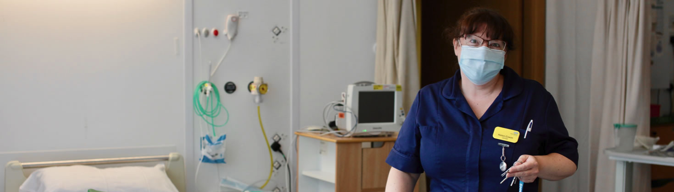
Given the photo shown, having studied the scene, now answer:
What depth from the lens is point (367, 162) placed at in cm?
271

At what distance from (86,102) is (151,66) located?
40 cm

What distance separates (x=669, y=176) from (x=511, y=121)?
2.52 m

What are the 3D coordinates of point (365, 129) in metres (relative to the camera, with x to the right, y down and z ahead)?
(0.16, 0.18, 2.78)

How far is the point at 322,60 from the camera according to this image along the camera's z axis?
3.33 metres

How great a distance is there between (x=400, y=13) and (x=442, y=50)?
1060 mm

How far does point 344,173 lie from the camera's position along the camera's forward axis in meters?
2.65

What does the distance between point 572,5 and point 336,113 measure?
1527 mm

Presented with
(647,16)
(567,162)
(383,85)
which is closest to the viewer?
(567,162)

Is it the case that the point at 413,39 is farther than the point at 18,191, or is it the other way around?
the point at 413,39

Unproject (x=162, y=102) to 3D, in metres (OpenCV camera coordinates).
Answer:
(-1.01, 0.04, 2.93)

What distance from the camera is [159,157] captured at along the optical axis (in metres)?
2.89

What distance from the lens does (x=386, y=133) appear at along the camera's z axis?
2.84 metres

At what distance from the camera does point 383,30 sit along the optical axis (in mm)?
3346

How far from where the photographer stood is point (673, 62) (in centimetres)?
342

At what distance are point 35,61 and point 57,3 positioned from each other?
33 cm

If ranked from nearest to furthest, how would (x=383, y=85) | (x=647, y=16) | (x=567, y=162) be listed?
(x=567, y=162) → (x=647, y=16) → (x=383, y=85)

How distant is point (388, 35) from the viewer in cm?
329

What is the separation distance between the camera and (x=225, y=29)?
3064 mm

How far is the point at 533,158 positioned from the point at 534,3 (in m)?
1.96

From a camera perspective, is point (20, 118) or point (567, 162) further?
point (20, 118)

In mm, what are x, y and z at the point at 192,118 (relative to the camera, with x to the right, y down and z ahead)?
(-854, 131, 2988)

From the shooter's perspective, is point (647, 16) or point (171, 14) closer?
point (647, 16)
